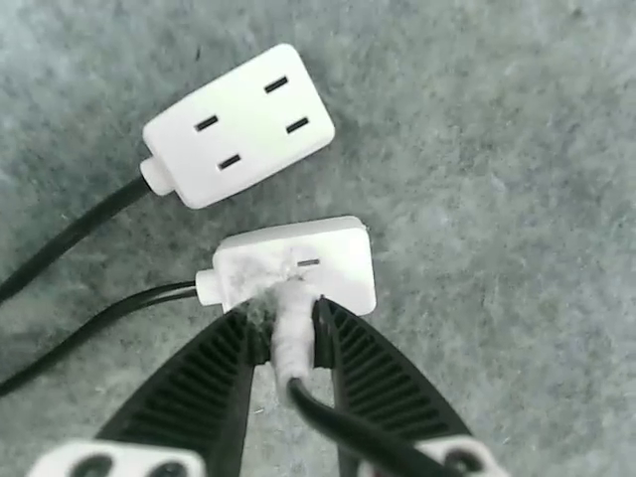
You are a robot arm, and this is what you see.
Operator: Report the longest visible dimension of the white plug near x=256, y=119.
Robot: ~57 mm
